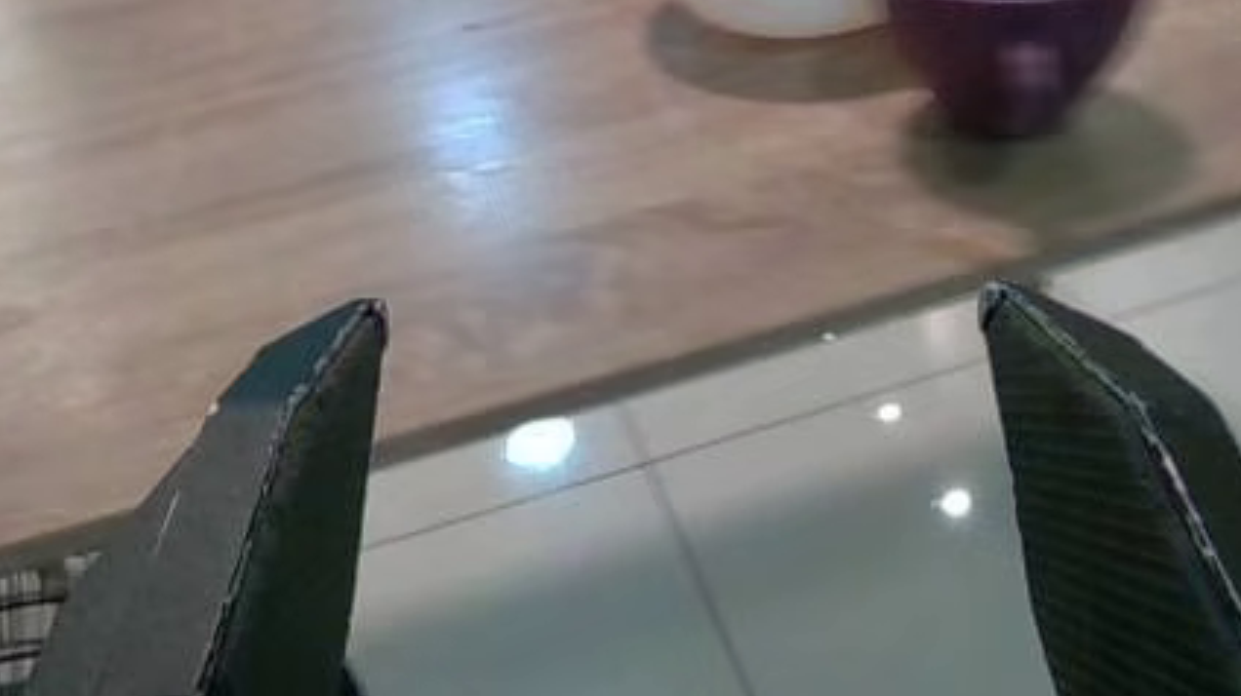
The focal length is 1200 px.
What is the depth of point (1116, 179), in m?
0.410
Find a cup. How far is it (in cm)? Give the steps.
Pixel: (1020, 4)
Edge pixels: (891, 19), (1128, 19)
Span in the image = 1128 - 891 = 237 px
True span ≈ 8.0 cm
Distance from the camera = focal length · true span / span in the image = 1200 · 8.0 / 237 = 40.5 cm
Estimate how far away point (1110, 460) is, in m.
0.082
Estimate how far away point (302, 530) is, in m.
0.080
